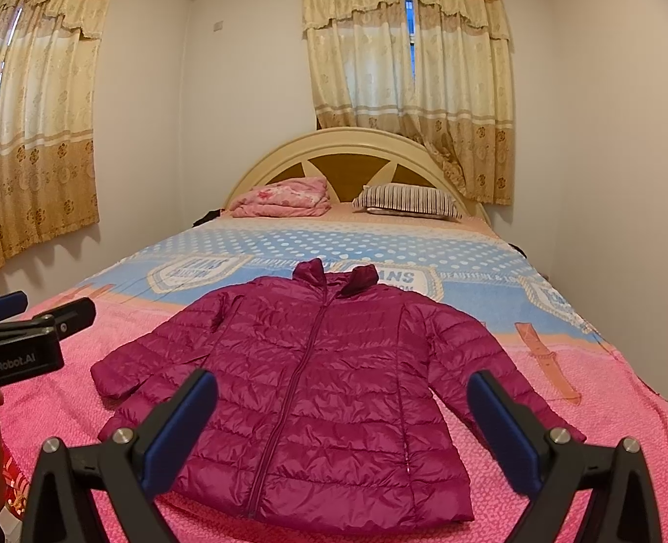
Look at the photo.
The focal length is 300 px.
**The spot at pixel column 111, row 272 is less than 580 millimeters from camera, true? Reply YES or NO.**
NO

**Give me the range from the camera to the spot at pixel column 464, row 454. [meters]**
Close to 0.289 meters.

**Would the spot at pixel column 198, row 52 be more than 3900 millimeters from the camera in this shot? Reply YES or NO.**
NO

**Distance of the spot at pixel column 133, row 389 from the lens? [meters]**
Its depth is about 0.359 meters.

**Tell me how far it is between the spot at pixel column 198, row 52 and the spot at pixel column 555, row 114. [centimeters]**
Around 285.0 centimeters, point to point.

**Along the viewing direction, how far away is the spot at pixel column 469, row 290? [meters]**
Estimated at 0.742 meters.

